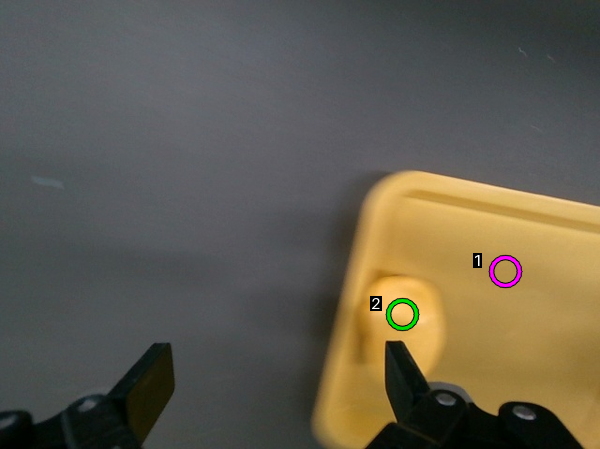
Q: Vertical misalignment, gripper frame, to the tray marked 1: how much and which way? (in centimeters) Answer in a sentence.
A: Measured in the wrist cam image, the tray marked 1's vertical distance from the end effector's aim line is 1.0 cm up.
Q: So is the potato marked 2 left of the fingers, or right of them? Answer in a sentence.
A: Compared with the jaws, the potato marked 2 is off to the right.
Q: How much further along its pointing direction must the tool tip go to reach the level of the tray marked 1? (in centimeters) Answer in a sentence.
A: Projected onto the approach axis, the distance from the fingertips to the tray marked 1 comes to 15.6 cm.
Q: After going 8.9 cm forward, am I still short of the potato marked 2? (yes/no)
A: Yes.
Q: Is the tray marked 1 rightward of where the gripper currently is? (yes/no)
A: Yes.
